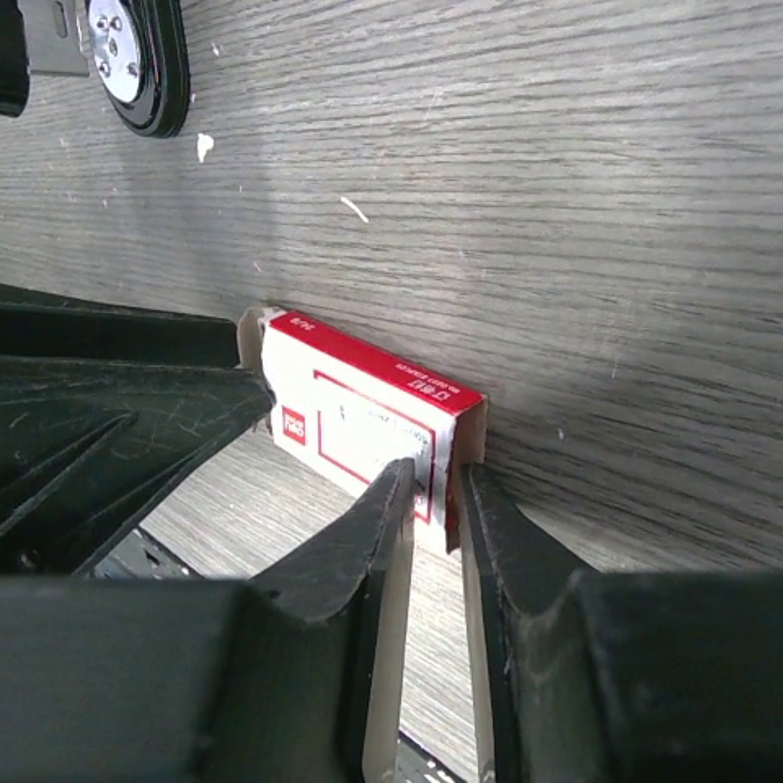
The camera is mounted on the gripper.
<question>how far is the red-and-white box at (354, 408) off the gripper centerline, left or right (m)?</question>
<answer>The TCP must translate sideways to align with the red-and-white box at (354, 408), by 0.020 m to the left.</answer>
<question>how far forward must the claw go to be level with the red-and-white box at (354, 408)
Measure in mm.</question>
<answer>The approach-axis offset between the TCP and the red-and-white box at (354, 408) is 17 mm.</answer>
